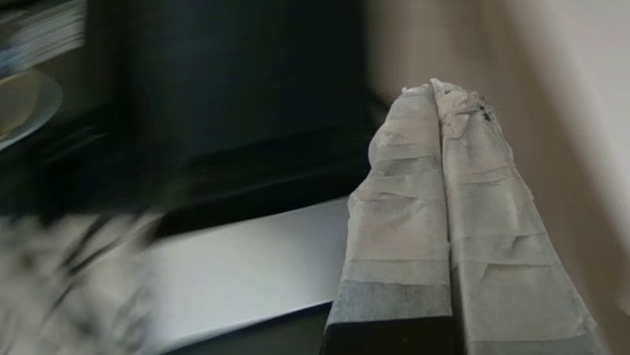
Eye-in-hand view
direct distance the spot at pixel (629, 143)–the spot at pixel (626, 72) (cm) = 2.9
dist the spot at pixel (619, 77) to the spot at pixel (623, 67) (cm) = 0.5
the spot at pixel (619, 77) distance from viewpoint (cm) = 20.1
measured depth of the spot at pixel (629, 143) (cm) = 19.5
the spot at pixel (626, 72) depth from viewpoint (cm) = 20.0
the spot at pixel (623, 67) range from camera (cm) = 20.2
